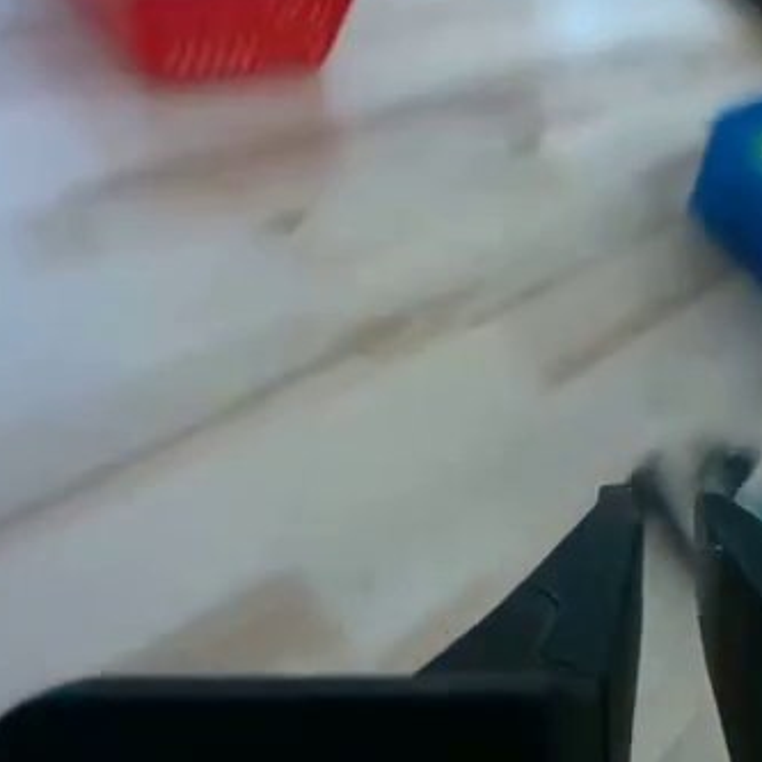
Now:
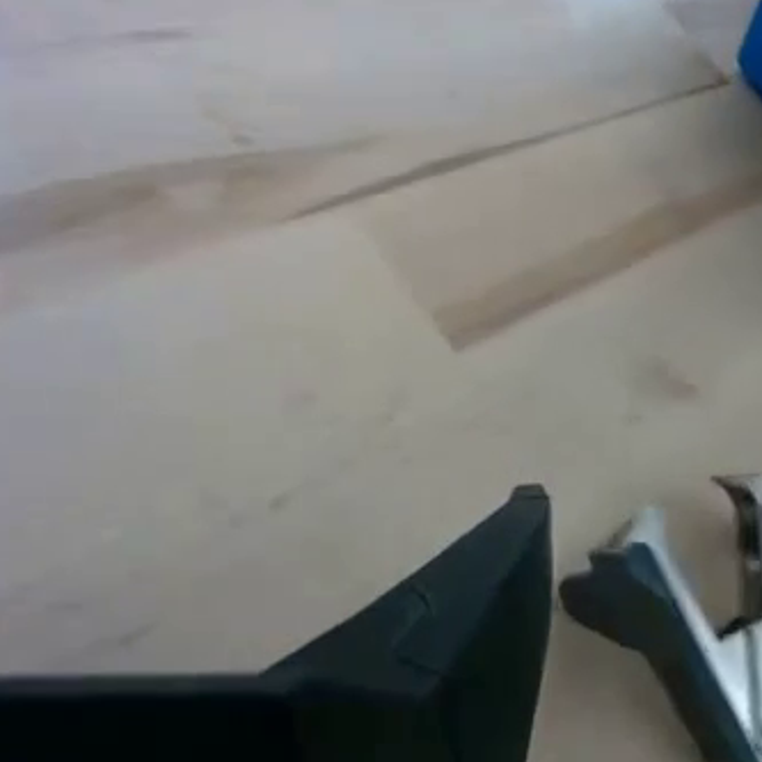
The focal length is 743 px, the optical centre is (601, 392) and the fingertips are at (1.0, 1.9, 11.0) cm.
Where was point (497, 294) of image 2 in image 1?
[564, 361]
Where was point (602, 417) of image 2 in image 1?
[630, 425]
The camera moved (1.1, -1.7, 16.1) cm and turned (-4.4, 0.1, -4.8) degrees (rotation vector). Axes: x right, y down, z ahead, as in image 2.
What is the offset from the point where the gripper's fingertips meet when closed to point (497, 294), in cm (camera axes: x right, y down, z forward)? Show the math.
Match in image 1: (564, 361)
Lens distortion: small
Without the rotation = (564, 361) rotated by (4.4, -0.1, 4.8) degrees = (568, 301)
Parallax in x = 568 - 497 = 71 px
Pixels from centre = 568 - 601 = -33 px
Depth = (focal length * move right - pixels from centre * move ahead) / parallax = (743 * 1.1 - (-33) * 16.1) / 71 = (817.3 - (-531.3)) / 71 = 1348.6 / 71 = 19.0 cm
Right of the camera = (x - centre x) * depth / focal length = (497 - 601) * 19.0 / 743 = -2.7 cm
Down from the camera = (y - centre y) * depth / focal length = (294 - 392) * 19.0 / 743 = -2.5 cm
From the fingertips = (right, down, depth) - fingertips = (-2.7, -2.5, 19.0) - (1.0, 1.9, 11.0) = (-3.7, -4.4, 8.0) cm
Between the fingers? no
